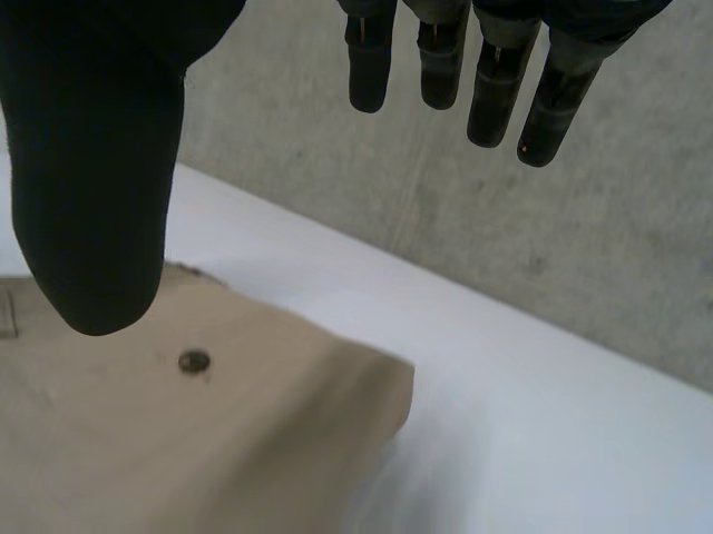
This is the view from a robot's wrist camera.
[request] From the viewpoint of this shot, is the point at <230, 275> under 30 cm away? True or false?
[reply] false
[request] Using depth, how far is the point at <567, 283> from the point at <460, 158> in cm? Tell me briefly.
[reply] distance from the point at <567, 283> to the point at <460, 158> is roughly 22.8 cm
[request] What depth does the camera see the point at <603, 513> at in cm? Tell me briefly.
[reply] In this image, the depth of the point at <603, 513> is roughly 33.9 cm.
